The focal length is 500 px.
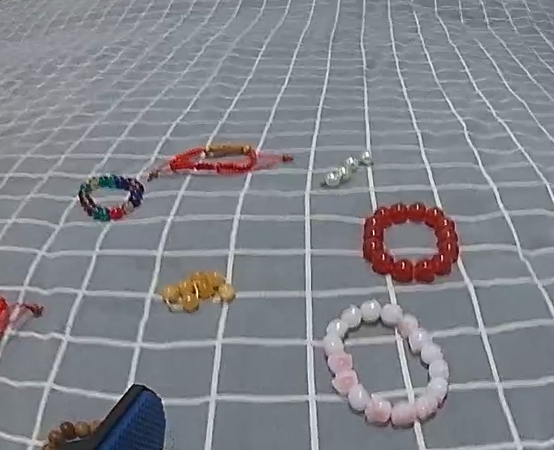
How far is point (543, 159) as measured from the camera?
1.341 feet

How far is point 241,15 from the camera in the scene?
2.929 feet

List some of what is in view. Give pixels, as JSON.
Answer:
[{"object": "red bead bracelet", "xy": [411, 242]}, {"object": "pink bead bracelet", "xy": [387, 364]}]

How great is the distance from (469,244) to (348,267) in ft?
0.281

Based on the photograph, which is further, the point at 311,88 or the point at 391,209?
the point at 311,88

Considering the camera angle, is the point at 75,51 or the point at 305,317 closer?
the point at 305,317

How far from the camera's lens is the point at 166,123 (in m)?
0.513

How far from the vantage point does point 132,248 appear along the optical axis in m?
0.334

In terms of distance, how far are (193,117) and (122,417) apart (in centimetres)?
45.6

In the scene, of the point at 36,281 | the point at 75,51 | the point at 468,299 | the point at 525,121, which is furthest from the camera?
the point at 75,51

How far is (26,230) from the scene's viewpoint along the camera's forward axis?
36.5cm

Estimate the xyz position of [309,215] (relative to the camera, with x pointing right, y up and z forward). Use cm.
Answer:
(2.2, 0.7, 35.2)

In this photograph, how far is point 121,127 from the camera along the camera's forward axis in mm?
508

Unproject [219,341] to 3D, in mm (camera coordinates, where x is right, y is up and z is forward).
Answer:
(-32, -62, 266)

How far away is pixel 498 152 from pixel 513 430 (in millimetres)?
290

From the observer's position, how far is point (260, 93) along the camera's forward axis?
22.52 inches

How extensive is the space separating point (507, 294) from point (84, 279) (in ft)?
0.886

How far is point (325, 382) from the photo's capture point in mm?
239
